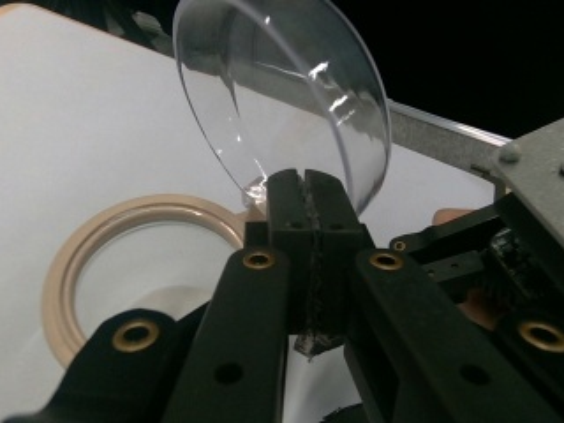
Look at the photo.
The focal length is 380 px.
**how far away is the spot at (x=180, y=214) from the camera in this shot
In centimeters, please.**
15.9 centimetres

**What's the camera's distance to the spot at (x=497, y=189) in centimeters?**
33.4 centimetres

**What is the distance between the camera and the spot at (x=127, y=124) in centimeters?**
31.7 centimetres

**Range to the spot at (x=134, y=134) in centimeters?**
31.1 centimetres

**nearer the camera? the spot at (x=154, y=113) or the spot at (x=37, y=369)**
the spot at (x=37, y=369)

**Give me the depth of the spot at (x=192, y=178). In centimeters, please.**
29.1 centimetres

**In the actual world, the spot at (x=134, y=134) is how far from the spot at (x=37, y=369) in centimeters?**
18.5 centimetres

